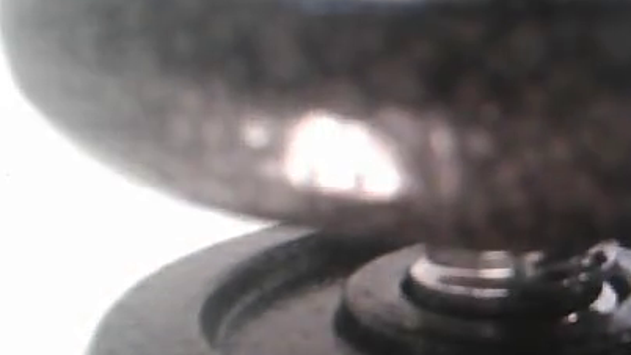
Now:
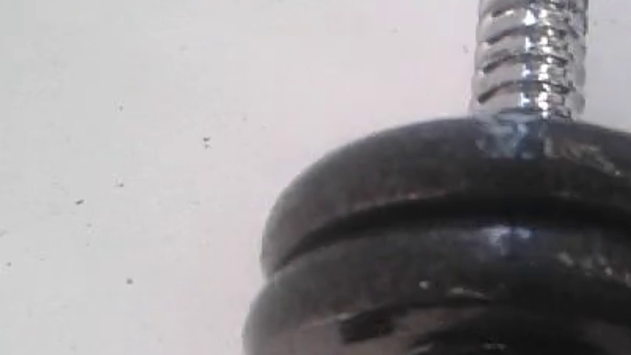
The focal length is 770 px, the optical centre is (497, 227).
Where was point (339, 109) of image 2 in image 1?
out of view
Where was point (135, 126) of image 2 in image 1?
out of view
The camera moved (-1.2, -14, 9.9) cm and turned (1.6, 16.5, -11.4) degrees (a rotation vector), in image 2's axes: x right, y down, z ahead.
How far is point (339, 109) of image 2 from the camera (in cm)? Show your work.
In image 1: out of view, so can't triangulate
Depth ≈ 22.3 cm
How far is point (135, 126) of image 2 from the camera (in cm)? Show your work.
In image 1: out of view, so can't triangulate
Depth ≈ 22.4 cm
